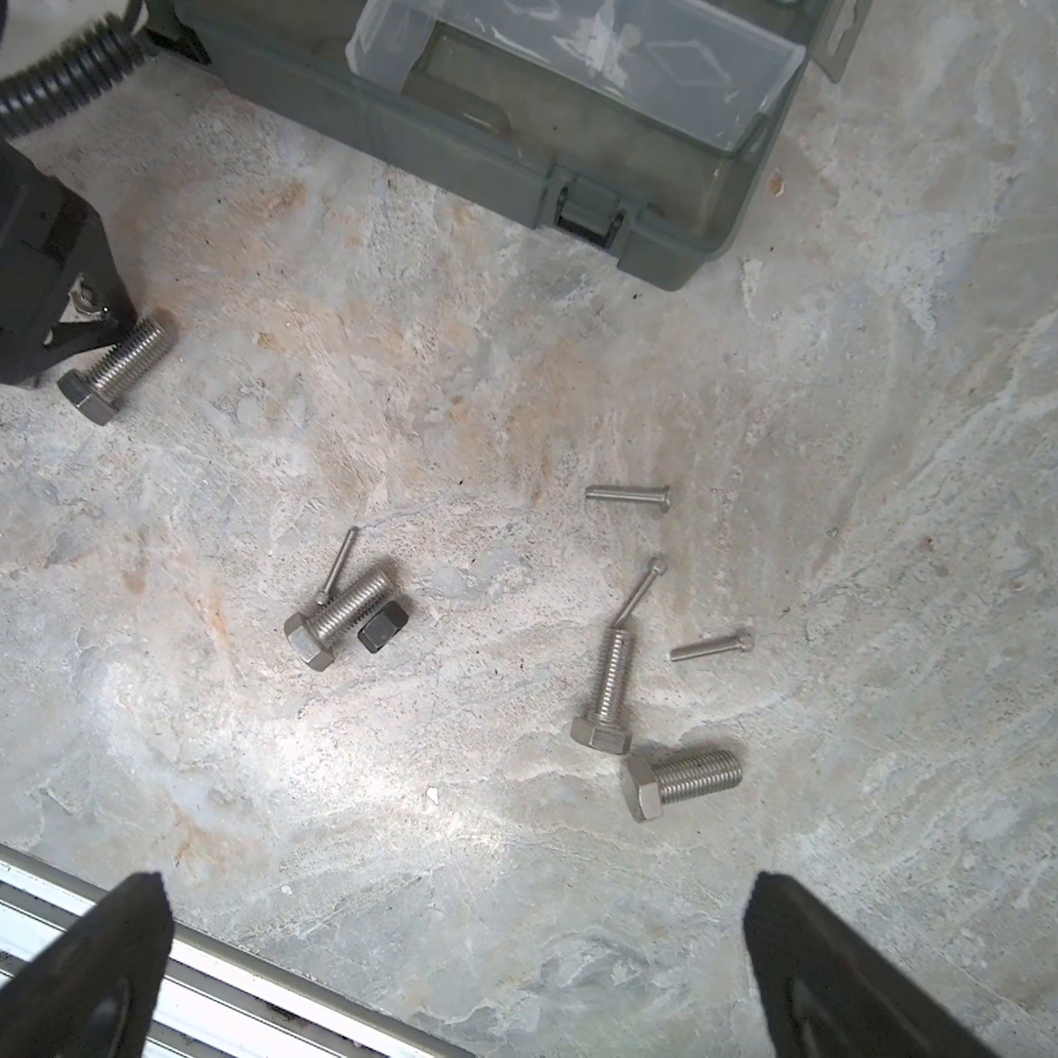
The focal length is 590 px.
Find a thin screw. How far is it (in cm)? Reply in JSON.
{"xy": [739, 641], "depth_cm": 26.5}
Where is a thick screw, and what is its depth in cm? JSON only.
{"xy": [674, 780], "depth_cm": 26.0}
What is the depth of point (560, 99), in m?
0.27
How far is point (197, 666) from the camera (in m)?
0.28
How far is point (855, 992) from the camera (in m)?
0.07
